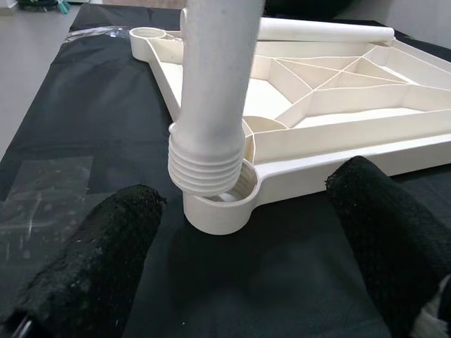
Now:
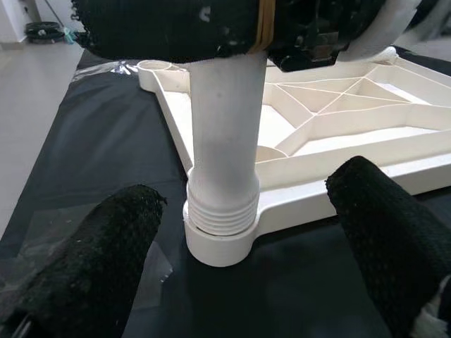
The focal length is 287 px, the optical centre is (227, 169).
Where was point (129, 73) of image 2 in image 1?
[123, 37]
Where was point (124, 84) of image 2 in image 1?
[117, 48]
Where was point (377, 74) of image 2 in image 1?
[375, 55]
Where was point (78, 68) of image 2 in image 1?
[71, 30]
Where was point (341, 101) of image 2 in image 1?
[339, 78]
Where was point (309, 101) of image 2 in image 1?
[307, 75]
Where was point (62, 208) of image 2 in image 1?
[51, 160]
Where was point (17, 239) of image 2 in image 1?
[5, 186]
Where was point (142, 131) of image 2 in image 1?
[136, 93]
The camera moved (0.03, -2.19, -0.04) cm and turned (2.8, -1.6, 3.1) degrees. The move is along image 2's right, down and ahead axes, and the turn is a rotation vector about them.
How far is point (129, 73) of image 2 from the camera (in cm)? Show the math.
Match in image 1: (123, 37)
Lens distortion: small
With the camera's turn undone = (123, 37) rotated by (-2.8, 1.6, -3.1) degrees = (128, 60)
Disparity in y = 60 - 73 = -13 px
Pixels from centre = 60 - 169 = -109 px
Depth = (focal length × move down - pixels from centre × move ahead) / disparity = (287 × (-2.19) - (-109) × (-0.04)) / (-13) = (-628.53 - 4.36) / (-13) = -632.89 / (-13) = 48.7 cm
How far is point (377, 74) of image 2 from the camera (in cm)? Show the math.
Match in image 1: (375, 55)
Lens distortion: small
With the camera's turn undone = (375, 55) rotated by (-2.8, 1.6, -3.1) degrees = (376, 61)
Disparity in y = 61 - 74 = -13 px
Pixels from centre = 61 - 169 = -108 px
Depth = (focal length × move down - pixels from centre × move ahead) / disparity = (287 × (-2.19) - (-108) × (-0.04)) / (-13) = (-628.53 - 4.32) / (-13) = -632.85 / (-13) = 48.7 cm
